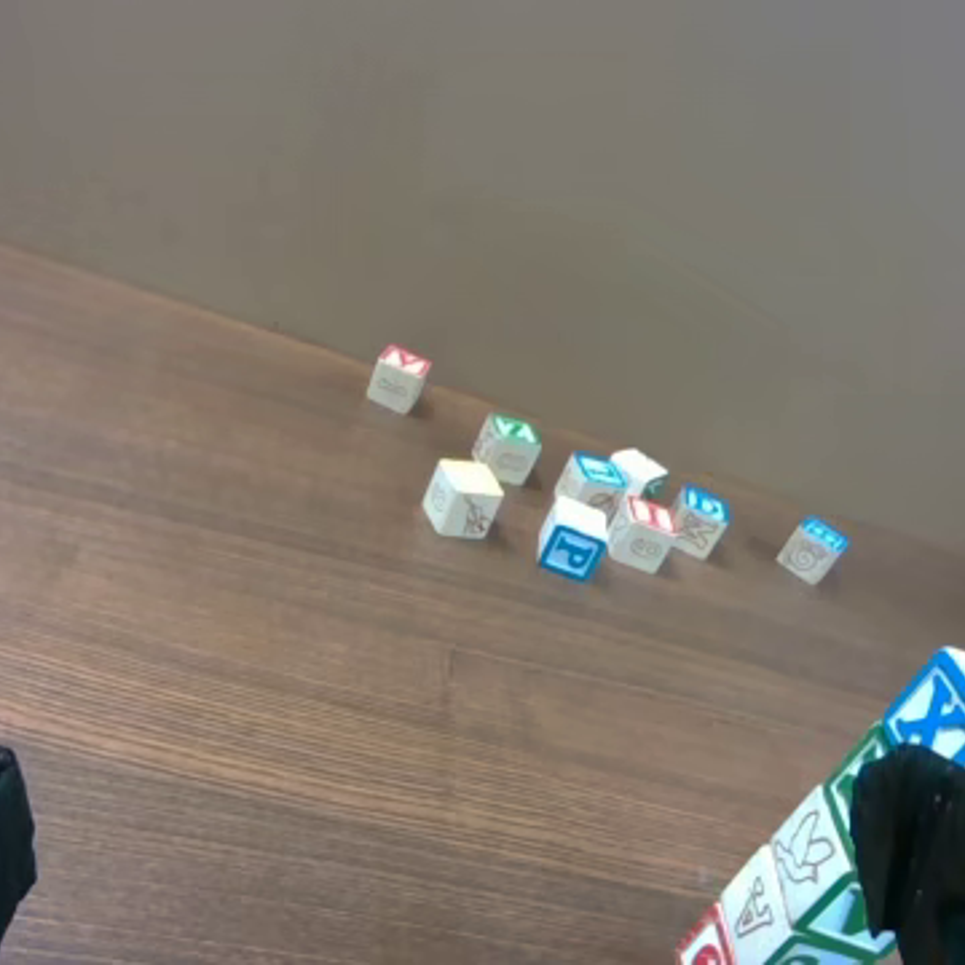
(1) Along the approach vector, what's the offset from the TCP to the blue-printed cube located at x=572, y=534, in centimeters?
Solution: 33.9cm
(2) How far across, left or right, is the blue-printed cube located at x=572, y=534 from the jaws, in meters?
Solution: right 0.060m
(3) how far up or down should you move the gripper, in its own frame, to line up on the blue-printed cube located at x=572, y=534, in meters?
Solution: down 0.159m
